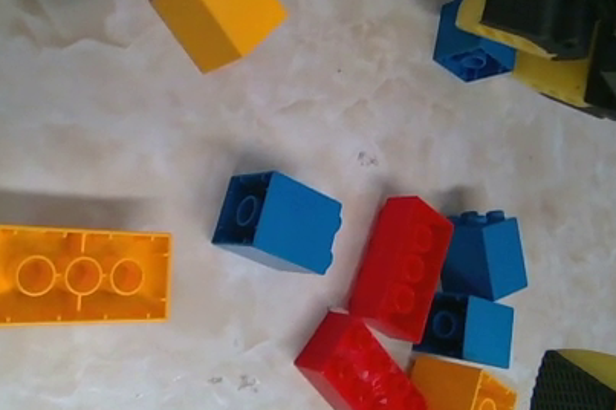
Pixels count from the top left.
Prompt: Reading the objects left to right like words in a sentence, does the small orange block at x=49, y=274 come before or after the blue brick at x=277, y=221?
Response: Before.

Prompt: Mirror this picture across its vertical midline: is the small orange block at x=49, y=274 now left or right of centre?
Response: Right.

